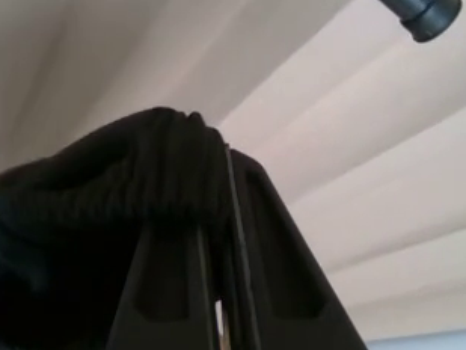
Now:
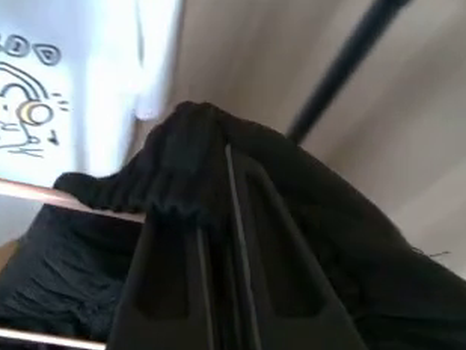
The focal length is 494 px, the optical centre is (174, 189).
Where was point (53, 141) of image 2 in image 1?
out of view
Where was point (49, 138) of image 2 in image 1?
out of view
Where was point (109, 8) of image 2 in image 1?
out of view
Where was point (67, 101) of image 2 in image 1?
out of view
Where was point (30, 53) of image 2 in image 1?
out of view
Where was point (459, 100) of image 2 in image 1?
out of view
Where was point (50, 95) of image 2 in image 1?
out of view
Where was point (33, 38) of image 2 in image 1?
out of view
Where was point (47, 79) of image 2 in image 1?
out of view
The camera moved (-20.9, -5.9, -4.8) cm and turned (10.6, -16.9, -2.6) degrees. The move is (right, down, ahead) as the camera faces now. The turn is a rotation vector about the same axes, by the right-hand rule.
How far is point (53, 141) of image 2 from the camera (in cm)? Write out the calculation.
Same point in image 1: out of view, so can't triangulate
Depth by eye ≈ 78.1 cm
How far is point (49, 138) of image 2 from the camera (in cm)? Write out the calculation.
Same point in image 1: out of view, so can't triangulate
Depth by eye ≈ 77.2 cm
